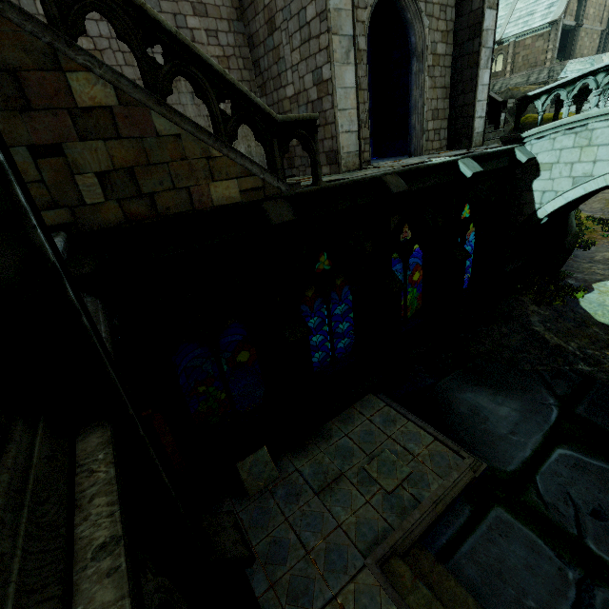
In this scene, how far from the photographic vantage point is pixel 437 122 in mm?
11781

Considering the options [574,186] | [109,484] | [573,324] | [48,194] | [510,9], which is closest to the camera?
[109,484]

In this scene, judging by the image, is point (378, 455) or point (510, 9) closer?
point (378, 455)

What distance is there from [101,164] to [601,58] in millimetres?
52240

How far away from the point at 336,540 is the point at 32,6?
45.4 ft

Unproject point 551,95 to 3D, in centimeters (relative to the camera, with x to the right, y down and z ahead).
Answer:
(782, -661, 964)

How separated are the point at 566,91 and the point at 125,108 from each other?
1226 centimetres

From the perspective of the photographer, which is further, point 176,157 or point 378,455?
point 378,455

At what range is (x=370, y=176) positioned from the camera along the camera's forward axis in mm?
6957

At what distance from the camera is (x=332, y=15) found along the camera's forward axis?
23.7 ft

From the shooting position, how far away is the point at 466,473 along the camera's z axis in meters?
6.87

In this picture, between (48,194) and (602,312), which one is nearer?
(48,194)

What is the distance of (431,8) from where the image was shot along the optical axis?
33.0 ft

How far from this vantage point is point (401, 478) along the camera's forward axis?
22.5 ft

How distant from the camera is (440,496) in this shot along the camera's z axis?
6.45m

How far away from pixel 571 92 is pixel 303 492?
44.8 ft

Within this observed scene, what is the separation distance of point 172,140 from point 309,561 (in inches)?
303

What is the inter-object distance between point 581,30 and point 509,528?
55.2 m

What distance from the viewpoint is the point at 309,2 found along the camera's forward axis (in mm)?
7480

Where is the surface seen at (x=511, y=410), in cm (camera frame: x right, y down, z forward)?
(579, 297, 852)

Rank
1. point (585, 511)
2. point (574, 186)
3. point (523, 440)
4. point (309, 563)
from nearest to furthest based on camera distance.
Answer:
point (309, 563) < point (585, 511) < point (523, 440) < point (574, 186)

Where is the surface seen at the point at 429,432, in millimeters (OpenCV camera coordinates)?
(3225, 3298, 7848)

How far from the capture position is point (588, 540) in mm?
5695
